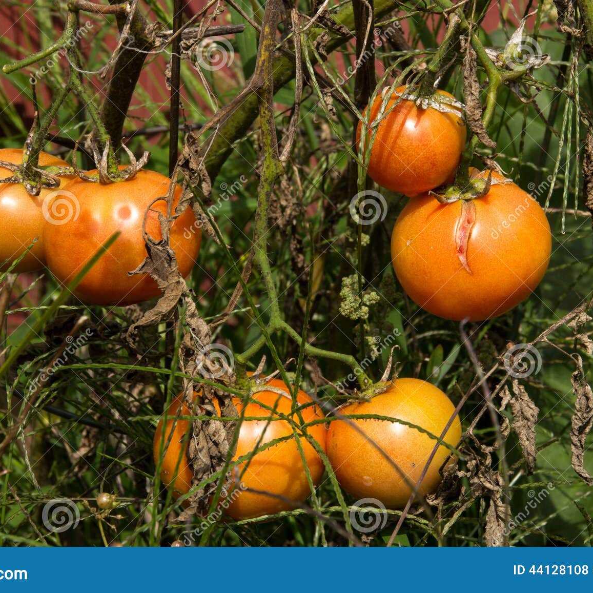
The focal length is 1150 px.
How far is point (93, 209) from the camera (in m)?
0.494
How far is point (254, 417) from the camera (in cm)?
49.2
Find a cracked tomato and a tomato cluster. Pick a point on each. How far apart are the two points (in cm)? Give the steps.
Cracked tomato: pixel (472, 252), depth: about 49.4 cm
Tomato cluster: pixel (70, 227), depth: about 49.4 cm
Offset in the image plane: about 17.3 cm
Depth offset = 49.4 - 49.4 = 0.0 cm
Distance = sqrt(offset in the image plane^2 + depth offset^2) = sqrt(17.3^2 + 0.0^2) = 17.3 cm
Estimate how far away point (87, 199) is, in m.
0.498
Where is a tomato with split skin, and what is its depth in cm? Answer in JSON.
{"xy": [259, 467], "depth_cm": 49.6}
